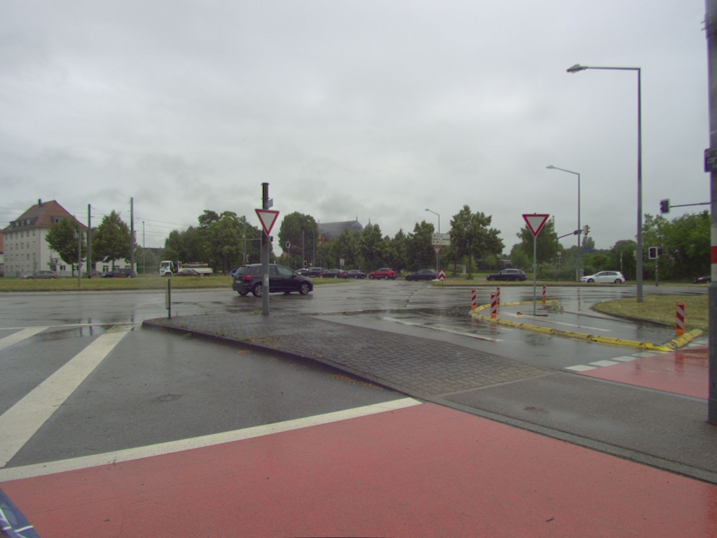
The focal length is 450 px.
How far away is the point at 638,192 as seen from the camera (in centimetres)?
1887

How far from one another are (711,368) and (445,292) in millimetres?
26419

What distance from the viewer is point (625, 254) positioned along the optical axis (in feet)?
189

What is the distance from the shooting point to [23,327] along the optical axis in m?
11.3

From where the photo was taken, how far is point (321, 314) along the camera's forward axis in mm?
15042

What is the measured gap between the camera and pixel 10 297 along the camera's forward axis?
71.5 feet

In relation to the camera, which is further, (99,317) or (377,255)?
(377,255)

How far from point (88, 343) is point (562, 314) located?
14693 mm

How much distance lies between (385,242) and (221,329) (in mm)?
70138

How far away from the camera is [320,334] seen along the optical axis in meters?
8.67

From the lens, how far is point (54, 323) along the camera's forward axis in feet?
39.5

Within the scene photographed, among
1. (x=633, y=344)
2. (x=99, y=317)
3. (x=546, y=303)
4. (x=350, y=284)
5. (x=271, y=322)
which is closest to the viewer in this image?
(x=633, y=344)

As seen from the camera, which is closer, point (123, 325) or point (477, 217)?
point (123, 325)

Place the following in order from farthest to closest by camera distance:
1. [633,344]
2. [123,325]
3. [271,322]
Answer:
[123,325], [271,322], [633,344]

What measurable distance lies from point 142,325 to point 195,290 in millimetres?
16440

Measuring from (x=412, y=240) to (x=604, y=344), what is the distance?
63001 millimetres

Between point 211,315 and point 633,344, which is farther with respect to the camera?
point 211,315

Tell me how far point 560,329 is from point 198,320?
8.86 meters

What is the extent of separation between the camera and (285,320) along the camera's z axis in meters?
11.4

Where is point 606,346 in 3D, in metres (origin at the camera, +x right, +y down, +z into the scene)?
(4.80, 1.46, 8.88)

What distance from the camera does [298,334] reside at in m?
8.69

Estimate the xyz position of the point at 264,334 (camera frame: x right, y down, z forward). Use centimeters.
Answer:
(-187, 125, 879)

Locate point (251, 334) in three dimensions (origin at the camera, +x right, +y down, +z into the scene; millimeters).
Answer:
(-2035, 1209, 8424)
